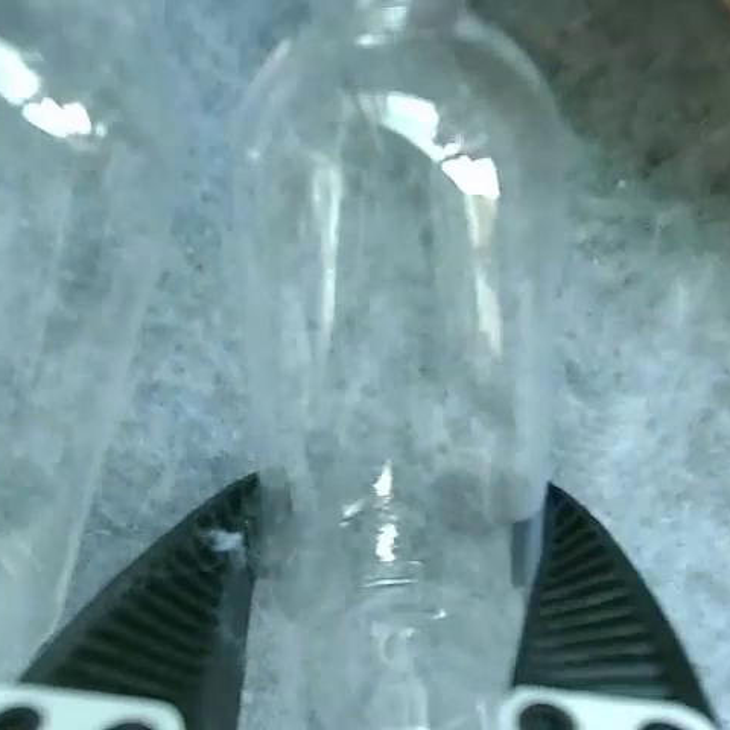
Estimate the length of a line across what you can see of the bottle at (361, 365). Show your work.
Physical size ≈ 5.2 cm
Endpoints: (248, 365), (552, 365)
Size in pixels = 552 − 248 = 304 px
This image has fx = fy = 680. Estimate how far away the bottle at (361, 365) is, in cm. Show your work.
Depth = focal length × physical size / size in pixels = 680 × 5.2 / 304 = 11.6 cm
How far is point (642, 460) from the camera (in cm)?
12.0
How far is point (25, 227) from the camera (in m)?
0.113
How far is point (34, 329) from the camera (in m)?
0.118
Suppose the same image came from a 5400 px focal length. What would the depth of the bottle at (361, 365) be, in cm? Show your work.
Depth = focal length × physical size / size in pixels = 5400 × 5.2 / 304 = 92.4 cm
